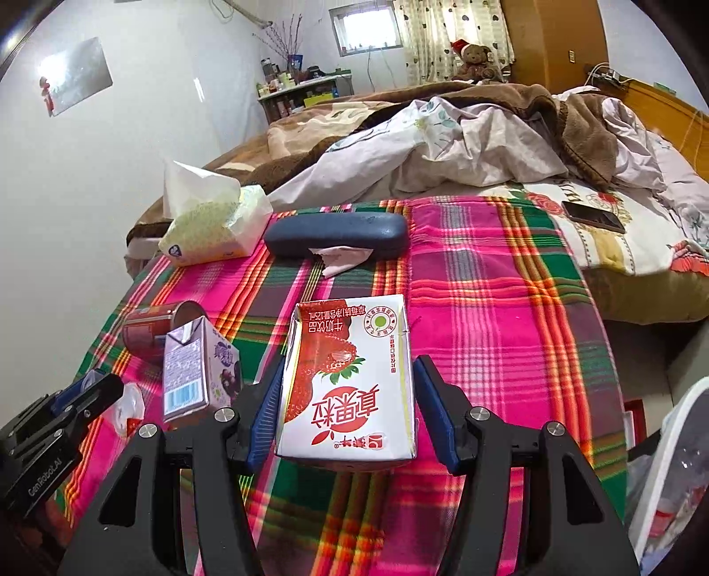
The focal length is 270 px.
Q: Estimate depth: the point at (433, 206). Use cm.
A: 27.8cm.
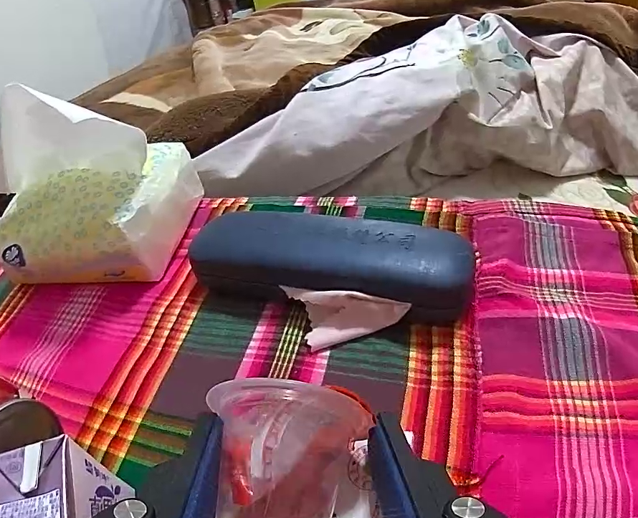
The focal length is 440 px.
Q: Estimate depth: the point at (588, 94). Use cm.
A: 48.5cm.
